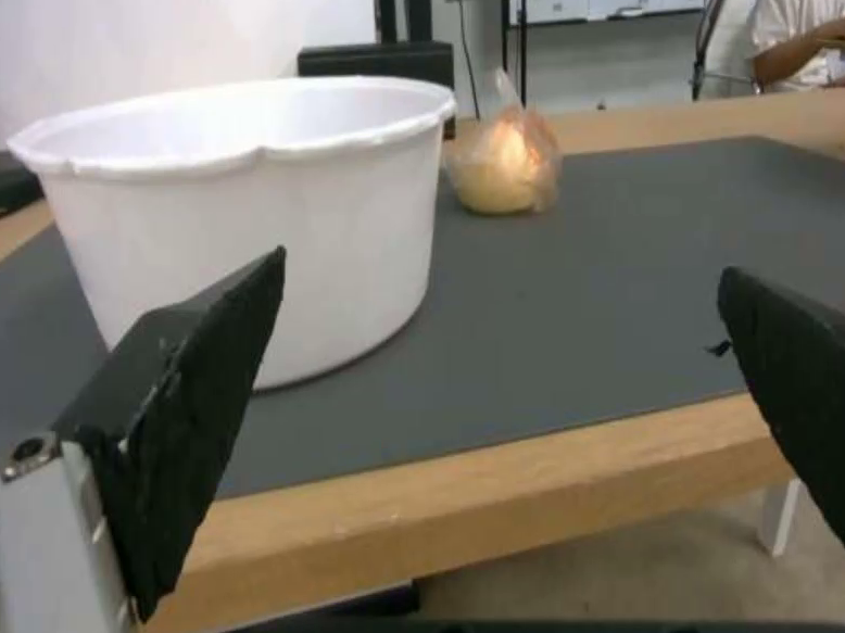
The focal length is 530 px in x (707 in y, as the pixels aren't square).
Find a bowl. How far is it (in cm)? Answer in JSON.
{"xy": [252, 211], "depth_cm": 22.6}
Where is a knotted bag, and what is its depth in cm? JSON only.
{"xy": [503, 168], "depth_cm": 43.3}
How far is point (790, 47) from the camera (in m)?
1.868
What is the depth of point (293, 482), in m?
0.223
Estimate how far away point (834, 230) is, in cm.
41.5
